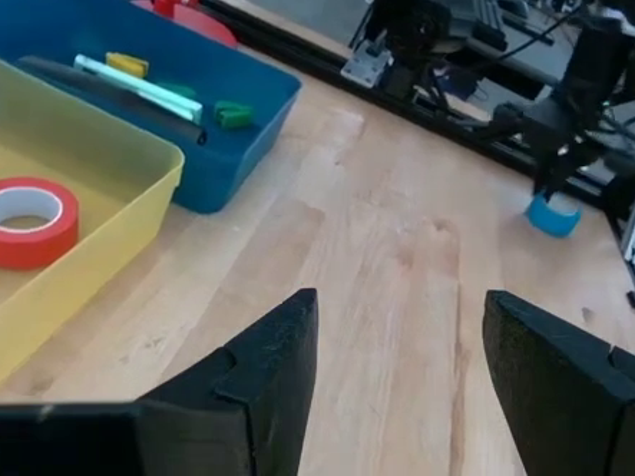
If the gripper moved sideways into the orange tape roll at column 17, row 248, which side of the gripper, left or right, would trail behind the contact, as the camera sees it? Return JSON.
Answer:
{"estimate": "right"}
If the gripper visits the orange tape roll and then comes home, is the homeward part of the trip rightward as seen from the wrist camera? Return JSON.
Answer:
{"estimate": "yes"}
